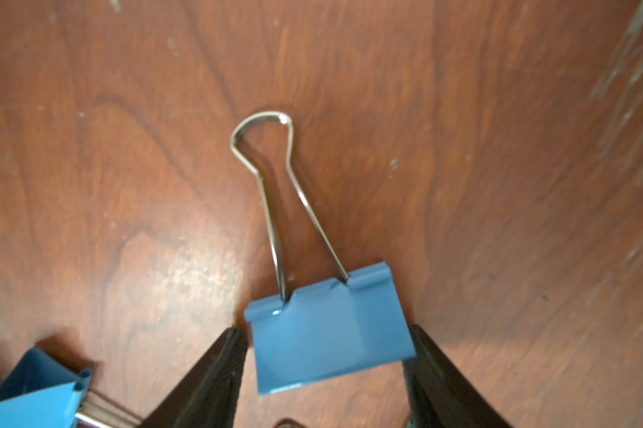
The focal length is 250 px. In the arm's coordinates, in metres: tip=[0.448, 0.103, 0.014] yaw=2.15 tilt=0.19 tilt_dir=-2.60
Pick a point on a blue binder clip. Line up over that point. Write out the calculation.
Blue binder clip: pixel (334, 330)
Where the gripper would land: (326, 343)
Gap right in the picture ≈ 0.002 m
Gap up in the picture ≈ 0.016 m
Picture right, in the arm's axes = (cos(yaw), sin(yaw)) = (cos(2.15), sin(2.15)) = (-0.547, 0.837)
Picture up, in the arm's axes = (-sin(yaw), cos(yaw)) = (-0.837, -0.547)
Move = gap right × picture right + gap up × picture up = 0.002 × (-0.547, 0.837) + 0.016 × (-0.837, -0.547) = (-0.014, -0.007) m
New position = tip + move = (0.448, 0.103) + (-0.014, -0.007) = (0.434, 0.096) m
Distance to move = √((-0.014)² + (-0.007)²) = 0.016 m
Lined up already (within 0.02 m)? 0.016 < 0.02, so yes
